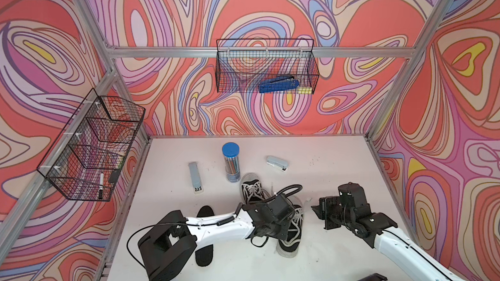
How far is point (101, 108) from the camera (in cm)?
84.4
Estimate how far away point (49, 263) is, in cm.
66.2
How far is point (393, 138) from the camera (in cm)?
107.8
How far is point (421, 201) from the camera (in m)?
0.901
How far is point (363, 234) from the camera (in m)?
0.583
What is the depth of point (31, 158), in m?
0.606
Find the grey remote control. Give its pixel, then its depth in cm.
(196, 180), 97.6 cm
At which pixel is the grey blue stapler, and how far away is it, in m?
(280, 164), 1.064 m
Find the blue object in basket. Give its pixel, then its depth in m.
(289, 82), 0.882 m
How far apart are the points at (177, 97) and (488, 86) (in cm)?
108.8
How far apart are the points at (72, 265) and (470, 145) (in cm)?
128.1
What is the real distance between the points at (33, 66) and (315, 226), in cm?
100.8
